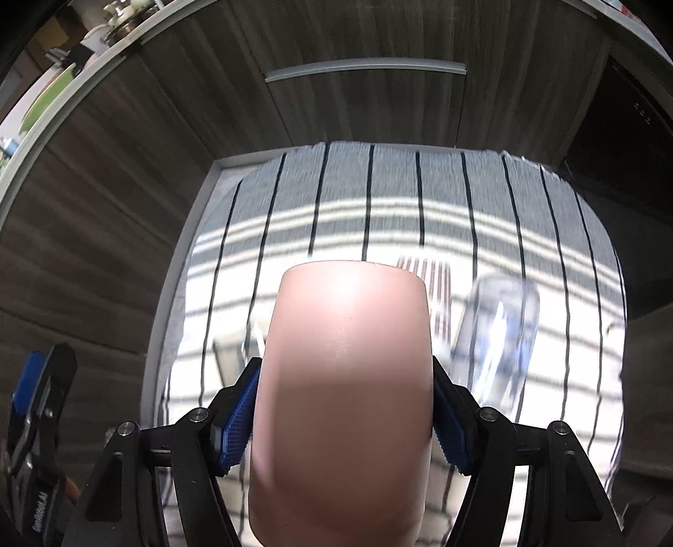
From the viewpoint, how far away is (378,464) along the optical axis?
62 millimetres

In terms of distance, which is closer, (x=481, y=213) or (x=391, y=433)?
(x=391, y=433)

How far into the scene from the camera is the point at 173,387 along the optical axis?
10.56 inches

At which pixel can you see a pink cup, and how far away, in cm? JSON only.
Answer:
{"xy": [343, 398], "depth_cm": 6.9}

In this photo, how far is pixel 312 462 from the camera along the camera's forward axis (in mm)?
62

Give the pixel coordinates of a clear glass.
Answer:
[498, 337]

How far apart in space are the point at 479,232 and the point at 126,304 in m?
0.93

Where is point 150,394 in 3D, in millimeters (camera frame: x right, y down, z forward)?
(-695, 431, 737)

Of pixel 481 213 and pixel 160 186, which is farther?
pixel 160 186

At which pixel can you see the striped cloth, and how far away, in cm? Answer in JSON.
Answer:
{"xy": [383, 219], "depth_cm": 29.9}

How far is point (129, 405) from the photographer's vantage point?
627 mm

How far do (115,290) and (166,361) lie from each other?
34.8 centimetres

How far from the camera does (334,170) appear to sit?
34.2 centimetres

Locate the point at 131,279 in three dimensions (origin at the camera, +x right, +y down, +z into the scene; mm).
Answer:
(-667, 7, 682)

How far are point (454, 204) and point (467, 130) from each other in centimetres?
65.5

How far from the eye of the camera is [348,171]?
13.24 inches

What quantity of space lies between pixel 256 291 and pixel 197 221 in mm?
899

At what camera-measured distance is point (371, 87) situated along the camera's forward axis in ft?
2.15

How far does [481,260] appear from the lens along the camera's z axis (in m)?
0.26

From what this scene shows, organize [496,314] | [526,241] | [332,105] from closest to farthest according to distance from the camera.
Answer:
[496,314]
[526,241]
[332,105]
